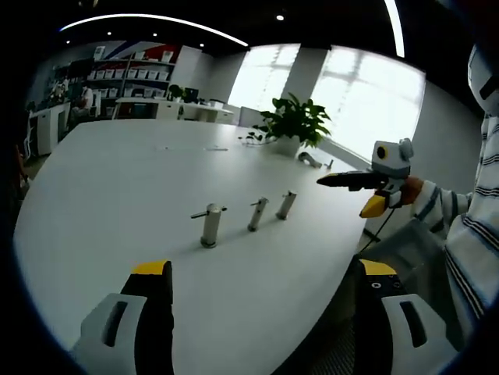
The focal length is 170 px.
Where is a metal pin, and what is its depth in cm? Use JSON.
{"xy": [286, 205], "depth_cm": 33.1}
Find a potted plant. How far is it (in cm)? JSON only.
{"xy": [293, 125], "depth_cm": 84.8}
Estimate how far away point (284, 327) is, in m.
0.143
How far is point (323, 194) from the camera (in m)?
0.559
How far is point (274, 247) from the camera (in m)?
0.264
